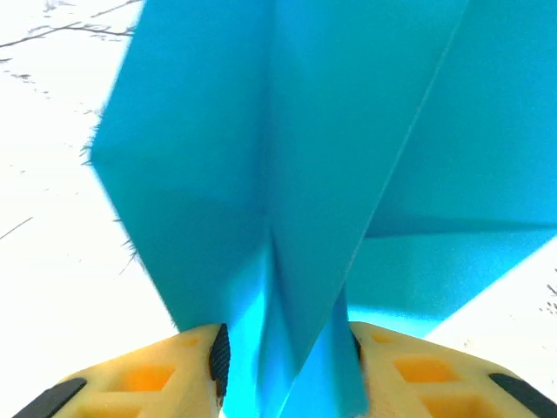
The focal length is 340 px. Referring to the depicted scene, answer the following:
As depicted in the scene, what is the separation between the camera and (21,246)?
0.352 feet

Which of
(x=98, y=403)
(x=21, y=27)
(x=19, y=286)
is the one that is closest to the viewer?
(x=98, y=403)

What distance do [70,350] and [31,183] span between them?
6.0cm

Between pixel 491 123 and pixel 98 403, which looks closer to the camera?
pixel 98 403

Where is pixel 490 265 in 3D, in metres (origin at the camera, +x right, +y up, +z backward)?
(0.066, -0.018, -0.106)

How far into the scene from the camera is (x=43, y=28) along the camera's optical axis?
8.9cm

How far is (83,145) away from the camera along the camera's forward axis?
3.85 inches

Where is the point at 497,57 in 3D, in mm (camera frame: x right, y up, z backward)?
(56, 40, -88)

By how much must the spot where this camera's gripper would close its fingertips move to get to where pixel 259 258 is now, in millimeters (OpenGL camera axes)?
(-8, 21, -9)

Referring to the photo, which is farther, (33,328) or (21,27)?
(33,328)

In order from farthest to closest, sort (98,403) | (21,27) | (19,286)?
(19,286) → (21,27) → (98,403)

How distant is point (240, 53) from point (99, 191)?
0.190ft

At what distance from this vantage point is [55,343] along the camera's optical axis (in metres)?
0.118

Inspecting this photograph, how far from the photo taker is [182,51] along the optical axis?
0.085 metres

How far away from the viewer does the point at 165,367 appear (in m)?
0.070

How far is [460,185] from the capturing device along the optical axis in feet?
0.325

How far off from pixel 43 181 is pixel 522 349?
0.164m

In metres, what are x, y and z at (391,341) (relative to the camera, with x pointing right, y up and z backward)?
(0.025, -0.030, -0.076)

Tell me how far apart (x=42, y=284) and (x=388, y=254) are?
0.370ft

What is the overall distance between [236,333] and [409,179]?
0.069 meters

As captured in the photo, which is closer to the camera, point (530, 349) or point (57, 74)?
point (57, 74)

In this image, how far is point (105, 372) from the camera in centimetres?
6.6

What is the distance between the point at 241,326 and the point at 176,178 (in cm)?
4.8

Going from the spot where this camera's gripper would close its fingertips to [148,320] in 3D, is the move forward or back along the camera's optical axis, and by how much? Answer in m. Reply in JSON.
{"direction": "forward", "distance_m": 0.021}

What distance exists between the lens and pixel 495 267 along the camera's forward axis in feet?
0.348

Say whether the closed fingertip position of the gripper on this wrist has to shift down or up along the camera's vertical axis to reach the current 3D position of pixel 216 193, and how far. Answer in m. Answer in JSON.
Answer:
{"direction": "up", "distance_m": 0.040}

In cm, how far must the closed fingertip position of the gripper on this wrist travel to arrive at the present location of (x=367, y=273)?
3.3
